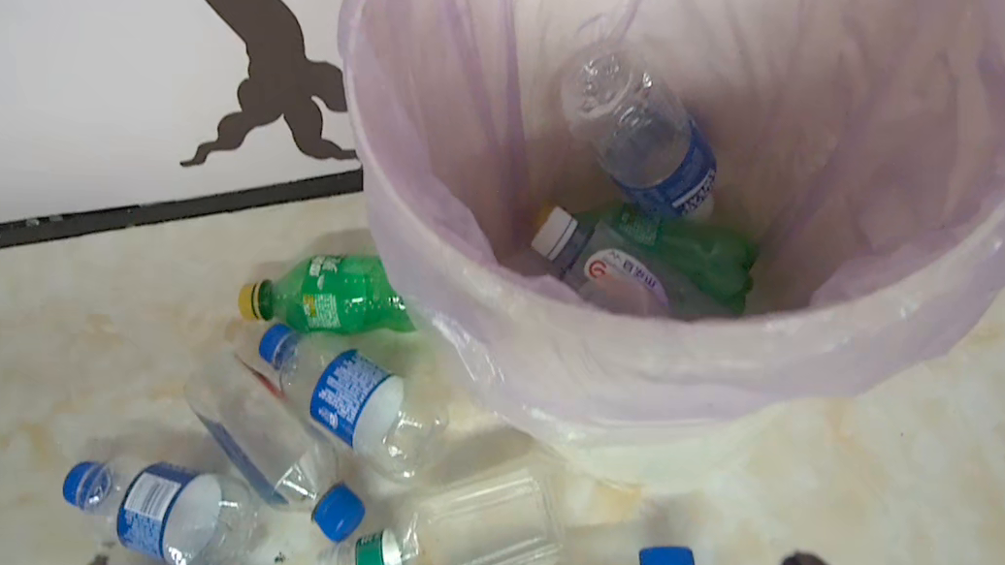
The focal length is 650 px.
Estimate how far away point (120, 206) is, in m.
0.688
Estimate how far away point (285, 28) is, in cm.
53.5
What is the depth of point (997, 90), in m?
0.234
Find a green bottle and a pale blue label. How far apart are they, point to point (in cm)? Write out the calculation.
Green bottle: pixel (330, 294), depth ≈ 49.9 cm
Pale blue label: pixel (349, 379), depth ≈ 46.1 cm
Gap across the image ≈ 5.7 cm
Depth gap = 49.9 - 46.1 = 3.8 cm
Distance = √(gap across the image² + depth gap²) = √(5.7² + 3.8²) = 6.9 cm
